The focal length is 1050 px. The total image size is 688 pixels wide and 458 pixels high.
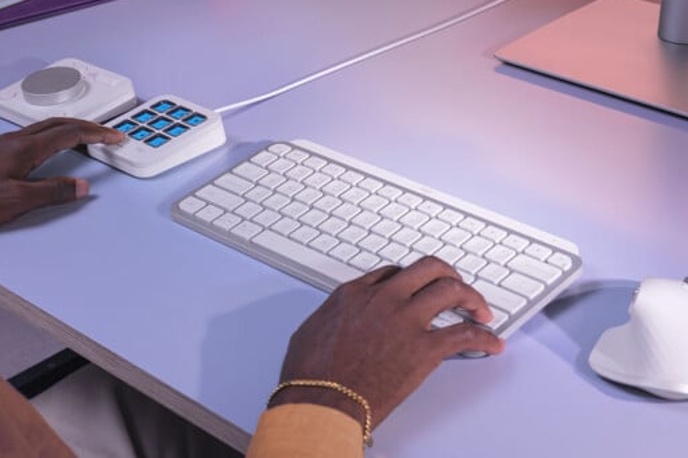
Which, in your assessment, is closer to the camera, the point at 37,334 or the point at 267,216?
the point at 267,216

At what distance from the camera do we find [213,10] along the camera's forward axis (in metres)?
1.23

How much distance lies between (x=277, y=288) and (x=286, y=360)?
0.35ft

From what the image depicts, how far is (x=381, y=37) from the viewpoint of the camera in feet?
3.74

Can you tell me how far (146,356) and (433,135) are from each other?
0.36 meters

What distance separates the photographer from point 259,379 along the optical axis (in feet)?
2.31

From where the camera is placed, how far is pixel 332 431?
0.63 metres

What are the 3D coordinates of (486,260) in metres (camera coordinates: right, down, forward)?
(0.10, 0.02, 0.76)

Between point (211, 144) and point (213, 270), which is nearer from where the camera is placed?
point (213, 270)

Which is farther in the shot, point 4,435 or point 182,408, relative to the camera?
point 182,408

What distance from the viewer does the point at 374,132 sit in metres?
0.97

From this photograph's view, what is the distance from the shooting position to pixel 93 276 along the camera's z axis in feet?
2.67

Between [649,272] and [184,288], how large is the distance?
346 millimetres

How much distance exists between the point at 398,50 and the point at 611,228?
1.24 ft

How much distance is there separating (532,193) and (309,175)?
7.3 inches

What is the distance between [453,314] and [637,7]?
0.58 m

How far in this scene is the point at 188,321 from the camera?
76 cm

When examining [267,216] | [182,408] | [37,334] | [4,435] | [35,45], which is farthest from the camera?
[37,334]

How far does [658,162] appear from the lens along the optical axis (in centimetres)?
89

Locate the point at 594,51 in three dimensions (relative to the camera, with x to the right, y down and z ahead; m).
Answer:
(0.25, -0.18, 1.05)

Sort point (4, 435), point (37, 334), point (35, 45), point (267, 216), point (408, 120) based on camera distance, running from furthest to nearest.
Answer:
point (37, 334), point (35, 45), point (408, 120), point (267, 216), point (4, 435)

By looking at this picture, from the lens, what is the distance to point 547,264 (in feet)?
2.46

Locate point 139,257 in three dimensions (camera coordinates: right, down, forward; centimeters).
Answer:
(-16, 2, 83)
